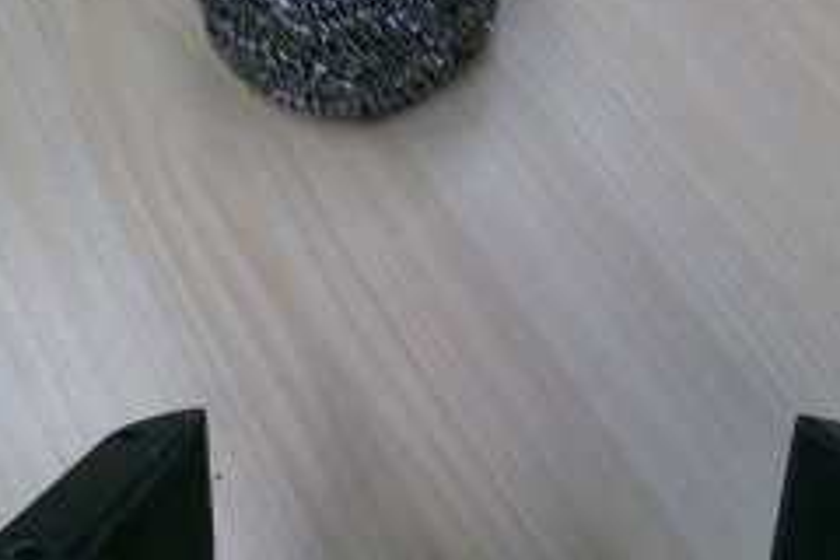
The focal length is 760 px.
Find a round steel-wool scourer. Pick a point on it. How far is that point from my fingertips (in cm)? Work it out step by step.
Where the fingertips would meet: pixel (478, 453), depth ≈ 11.2 cm
Round steel-wool scourer: pixel (344, 43), depth ≈ 14.1 cm
Ahead = object depth − fingertip depth = 14.1 − 11.2 = 2.9 cm
Right of the fingertips ≈ -2.2 cm
Down from the fingertips ≈ -7.4 cm
Straight-line distance = √(ahead² + right² + down²) = √(2.9² + (-2.2)² + (-7.4)²) = 8.2 cm
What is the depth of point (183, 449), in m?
0.09
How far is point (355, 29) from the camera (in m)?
0.14
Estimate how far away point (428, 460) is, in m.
0.14
